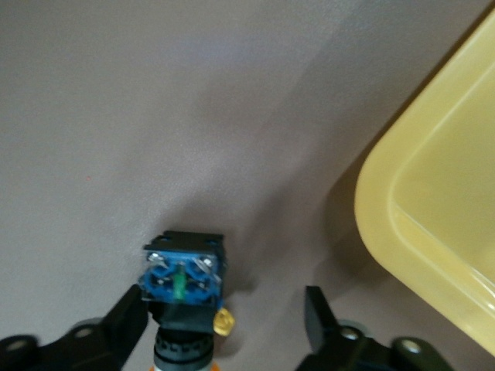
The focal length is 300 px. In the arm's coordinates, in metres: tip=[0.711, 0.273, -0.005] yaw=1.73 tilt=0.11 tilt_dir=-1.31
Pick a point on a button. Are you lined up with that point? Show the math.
Button: at (183, 280)
Going straight down, the gripper lands at: (229, 295)
Error right in the image ≈ -0.013 m
Error up in the image ≈ 0.023 m
Image right, in the arm's axes = (cos(yaw), sin(yaw)) = (cos(1.73), sin(1.73)) = (-0.159, 0.987)
Image up, in the arm's axes = (-sin(yaw), cos(yaw)) = (-0.987, -0.159)
Move = error right · image right + error up · image up = -0.013 · (-0.159, 0.987) + 0.023 · (-0.987, -0.159) = (-0.021, -0.016) m
Goal = tip + move = (0.711, 0.273) + (-0.021, -0.016) = (0.690, 0.257) m
Length of the move = √((-0.021)² + (-0.016)²) = 0.026 m
Lined up (within 0.02 m)? 0.026 ≥ 0.02, so no
